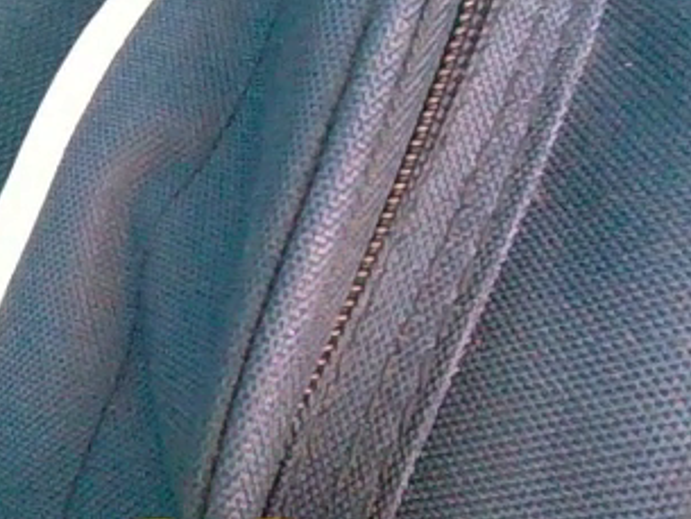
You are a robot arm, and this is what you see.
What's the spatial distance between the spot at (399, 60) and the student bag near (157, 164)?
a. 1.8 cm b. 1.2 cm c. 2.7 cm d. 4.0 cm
d.
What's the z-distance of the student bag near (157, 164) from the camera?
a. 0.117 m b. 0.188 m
a.
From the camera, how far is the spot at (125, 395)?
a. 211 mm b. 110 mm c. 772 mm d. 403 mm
b.
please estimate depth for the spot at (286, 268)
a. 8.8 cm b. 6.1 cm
a.
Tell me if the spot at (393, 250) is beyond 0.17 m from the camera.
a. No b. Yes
a.
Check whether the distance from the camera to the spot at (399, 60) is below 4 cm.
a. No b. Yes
a.
